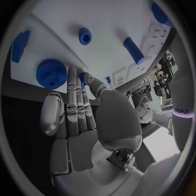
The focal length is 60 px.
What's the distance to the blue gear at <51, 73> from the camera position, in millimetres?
about 68 mm
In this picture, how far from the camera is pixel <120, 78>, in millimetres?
about 201 mm
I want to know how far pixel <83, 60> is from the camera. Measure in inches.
about 3.5 in
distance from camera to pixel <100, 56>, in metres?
about 0.093 m
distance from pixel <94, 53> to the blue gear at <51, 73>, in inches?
about 3.0 in
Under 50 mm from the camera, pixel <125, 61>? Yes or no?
no
